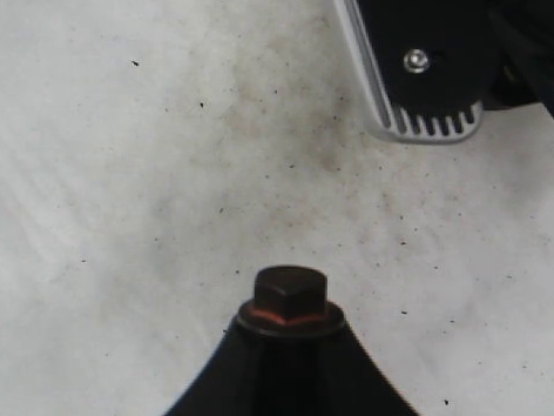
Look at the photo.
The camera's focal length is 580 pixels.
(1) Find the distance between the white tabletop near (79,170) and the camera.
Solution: 244 mm, roughly.
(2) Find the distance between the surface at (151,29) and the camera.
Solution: 253 mm, roughly.
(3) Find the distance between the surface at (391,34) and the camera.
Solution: 119 mm, roughly.
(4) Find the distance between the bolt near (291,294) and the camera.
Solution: 103 mm, roughly.
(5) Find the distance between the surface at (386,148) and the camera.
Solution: 254 mm, roughly.
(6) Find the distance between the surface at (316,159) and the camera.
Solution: 252 mm, roughly.
